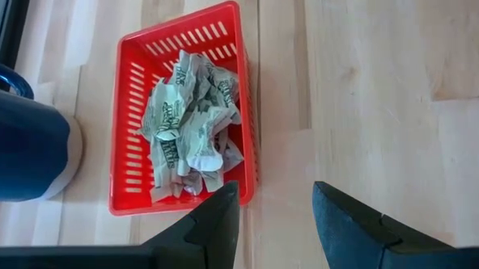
To grasp the bin near (125,120), the jaws have to slide left.
To be level with the bin near (125,120), the gripper must still advance 11 centimeters.
